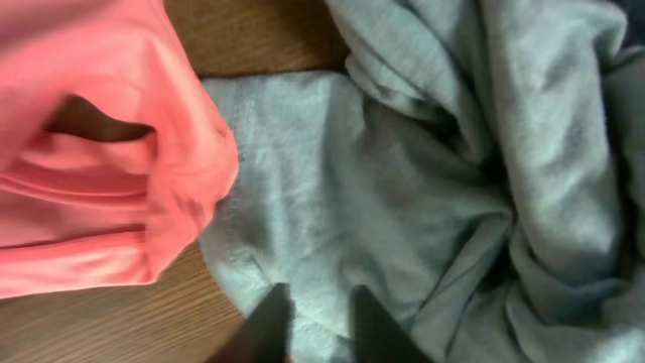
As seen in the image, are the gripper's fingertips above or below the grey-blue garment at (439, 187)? In the image, the gripper's fingertips are below the grey-blue garment at (439, 187).
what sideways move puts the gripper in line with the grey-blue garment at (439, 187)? About 4.4 cm to the right, I think.
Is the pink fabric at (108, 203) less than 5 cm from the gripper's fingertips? no
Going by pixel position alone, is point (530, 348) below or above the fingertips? Point (530, 348) appears below the fingertips in the photo.
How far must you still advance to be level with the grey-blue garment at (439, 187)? 3.5 cm ahead.
